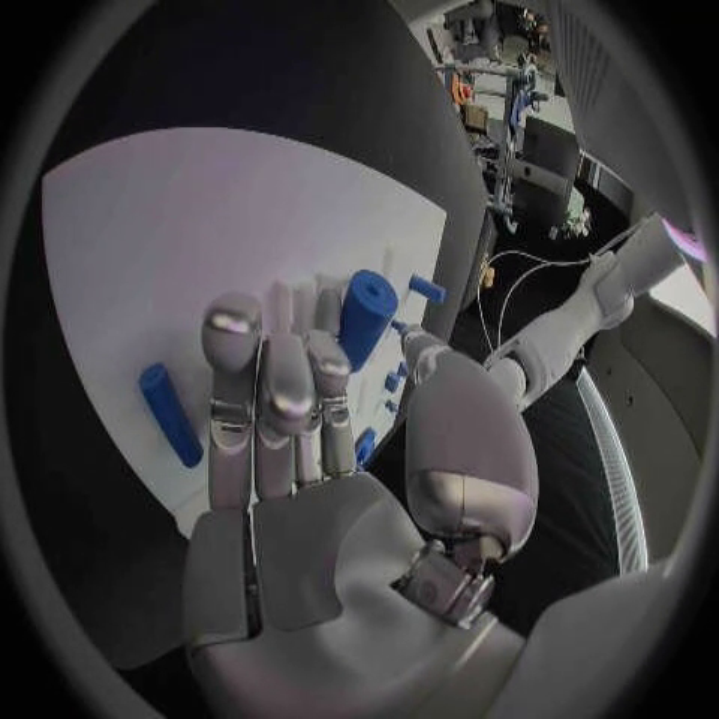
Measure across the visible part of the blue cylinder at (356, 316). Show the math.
Physical span ≈ 3.0 cm
Edge pixels: (342, 308), (382, 332)
Span in pixels = √((382 - 342)² + (332 - 308)²) = 47 px
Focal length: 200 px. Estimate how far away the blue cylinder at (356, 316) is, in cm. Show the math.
Distance from the camera = focal length × physical span / span in pixels = 200 × 3.0 / 47 = 12.8 cm
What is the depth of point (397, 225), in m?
0.183
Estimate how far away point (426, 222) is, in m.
0.229
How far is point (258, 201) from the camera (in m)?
0.084
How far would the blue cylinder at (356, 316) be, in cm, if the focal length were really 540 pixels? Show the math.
Distance from the camera = focal length × physical span / span in pixels = 540 × 3.0 / 47 = 34.5 cm
